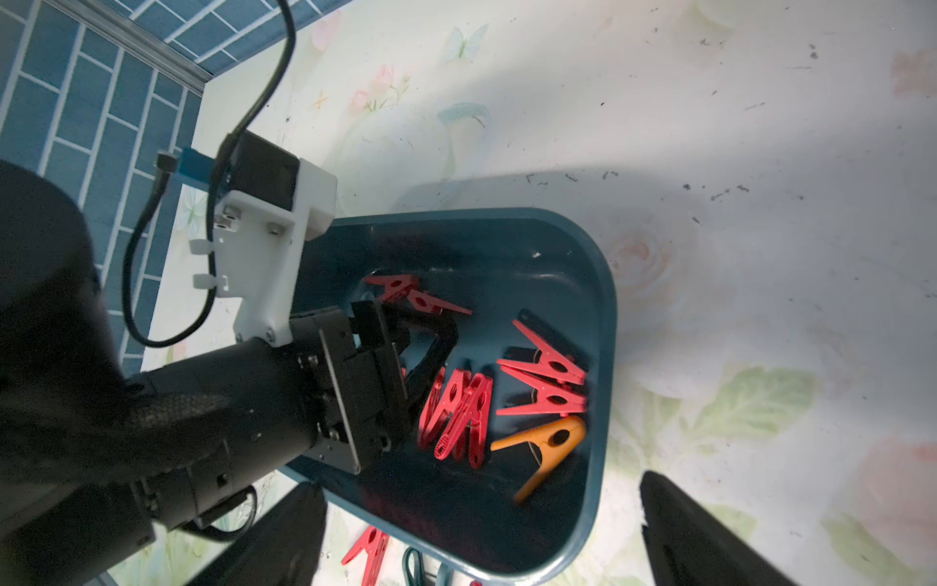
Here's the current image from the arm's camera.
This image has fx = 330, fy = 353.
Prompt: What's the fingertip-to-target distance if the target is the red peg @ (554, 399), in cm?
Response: 11.9 cm.

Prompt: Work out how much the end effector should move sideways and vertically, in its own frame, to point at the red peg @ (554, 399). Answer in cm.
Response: 4.9 cm right, 5.2 cm down.

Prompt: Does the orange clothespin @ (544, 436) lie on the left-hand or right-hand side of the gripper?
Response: Right.

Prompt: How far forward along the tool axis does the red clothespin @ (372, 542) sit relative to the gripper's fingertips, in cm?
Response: 8.0 cm.

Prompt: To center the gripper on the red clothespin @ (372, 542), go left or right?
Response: Left.

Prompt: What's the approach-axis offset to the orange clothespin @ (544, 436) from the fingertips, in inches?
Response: 3.2 in.

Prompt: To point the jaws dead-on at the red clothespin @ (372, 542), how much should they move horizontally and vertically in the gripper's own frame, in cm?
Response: 7.5 cm left, 16.7 cm down.

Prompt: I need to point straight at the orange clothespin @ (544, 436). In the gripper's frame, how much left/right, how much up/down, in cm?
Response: 4.1 cm right, 6.5 cm down.

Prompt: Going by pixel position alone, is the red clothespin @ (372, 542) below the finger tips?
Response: Yes.

